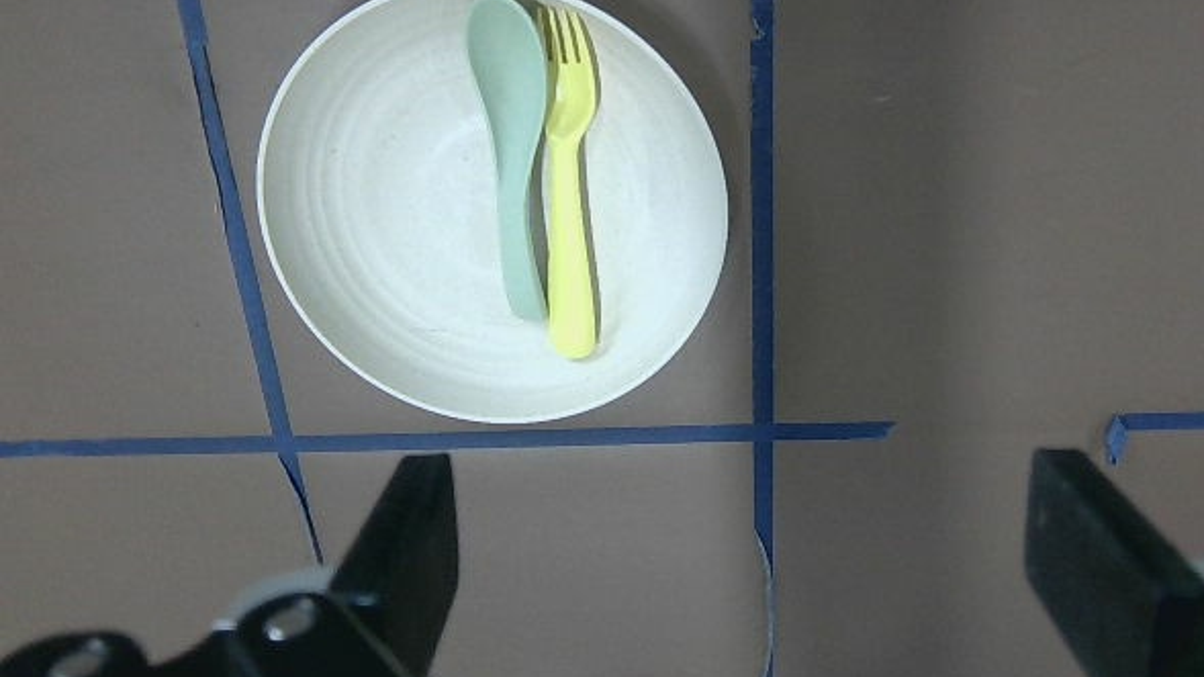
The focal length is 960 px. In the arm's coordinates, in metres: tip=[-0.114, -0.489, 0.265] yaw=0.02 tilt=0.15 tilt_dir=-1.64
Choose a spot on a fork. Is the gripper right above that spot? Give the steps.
Fork: at (565, 35)
Where the gripper would land: (718, 114)
Error right in the picture ~ -0.062 m
Error up in the picture ~ 0.037 m
Picture right, in the arm's axes = (cos(yaw), sin(yaw)) = (cos(0.02), sin(0.02)) = (1.000, 0.020)
Picture up, in the arm's axes = (-sin(yaw), cos(yaw)) = (-0.020, 1.000)
Move = error right * picture right + error up * picture up = -0.062 * (1.000, 0.020) + 0.037 * (-0.020, 1.000) = (-0.063, 0.036) m
Target = tip + move = (-0.114, -0.489) + (-0.063, 0.036) = (-0.177, -0.453) m
Length of the move = sqrt((-0.063)**2 + 0.036**2) = 0.073 m
Lined up (within 0.02 m)? 0.073 >= 0.02, so no
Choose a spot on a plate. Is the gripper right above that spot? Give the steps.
Plate: at (375, 148)
Where the gripper would land: (718, 114)
Error right in the picture ~ -0.150 m
Error up in the picture ~ -0.012 m
Picture right, in the arm's axes = (cos(yaw), sin(yaw)) = (cos(0.02), sin(0.02)) = (1.000, 0.020)
Picture up, in the arm's axes = (-sin(yaw), cos(yaw)) = (-0.020, 1.000)
Move = error right * picture right + error up * picture up = -0.150 * (1.000, 0.020) + (-0.012) * (-0.020, 1.000) = (-0.150, -0.015) m
Target = tip + move = (-0.114, -0.489) + (-0.150, -0.015) = (-0.264, -0.504) m
Length of the move = sqrt((-0.150)**2 + (-0.015)**2) = 0.151 m
Lined up (within 0.02 m)? 0.151 >= 0.02, so no
